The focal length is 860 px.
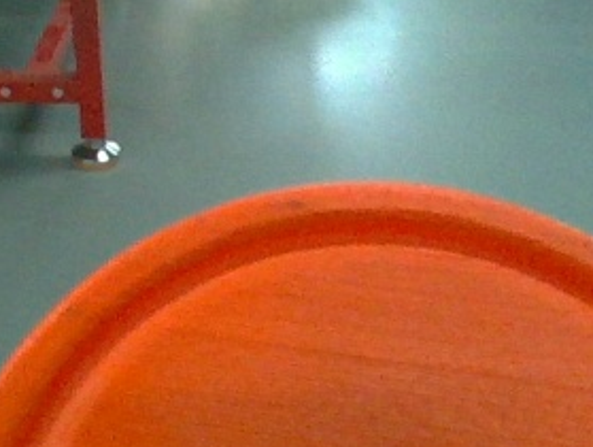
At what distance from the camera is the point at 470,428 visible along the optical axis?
0.082 m

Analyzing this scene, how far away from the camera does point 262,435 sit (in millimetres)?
82

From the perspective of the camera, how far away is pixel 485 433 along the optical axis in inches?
3.23

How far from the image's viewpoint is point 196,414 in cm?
8.2

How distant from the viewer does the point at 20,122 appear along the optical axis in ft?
5.017

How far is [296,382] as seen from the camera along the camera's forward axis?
83 millimetres

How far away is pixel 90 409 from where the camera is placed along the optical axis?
0.266ft
